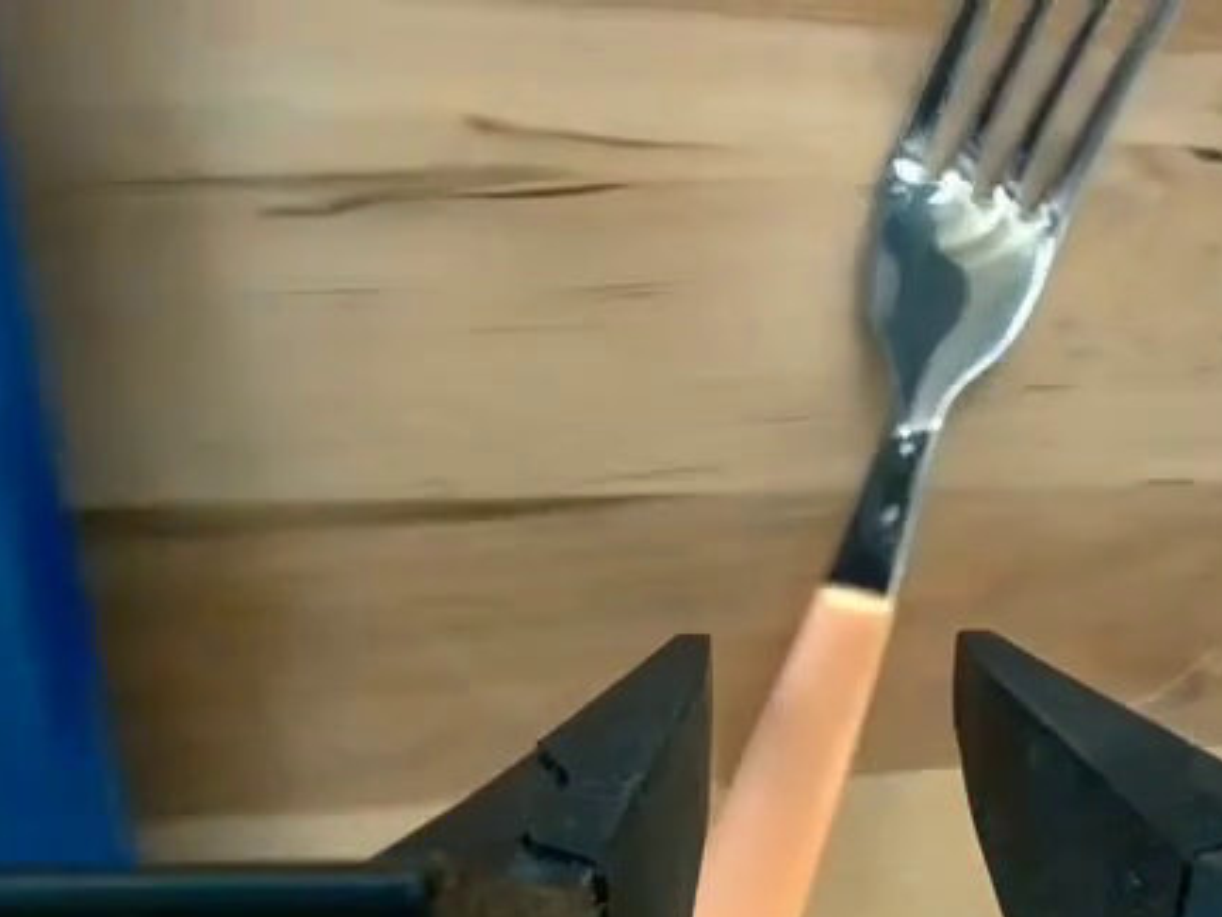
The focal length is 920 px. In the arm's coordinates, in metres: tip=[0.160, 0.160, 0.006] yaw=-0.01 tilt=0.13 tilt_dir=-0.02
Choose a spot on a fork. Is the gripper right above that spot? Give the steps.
Fork: at (971, 216)
Spot straight below the gripper: (809, 600)
Offset right in the image ≈ 0.020 m
Offset up in the image ≈ 0.050 m
Image right, in the arm's axes = (cos(yaw), sin(yaw)) = (cos(-0.01), sin(-0.01)) = (1.000, -0.010)
Image up, in the arm's axes = (-sin(yaw), cos(yaw)) = (0.010, 1.000)
Move = offset right · image right + offset up · image up = 0.020 · (1.000, -0.010) + 0.050 · (0.010, 1.000) = (0.021, 0.050) m
Target = tip + move = (0.160, 0.160) + (0.021, 0.050) = (0.181, 0.210) m
Length of the move = √(0.021² + 0.050²) = 0.054 m
Lined up (within 0.02 m)? 0.054 ≥ 0.02, so no
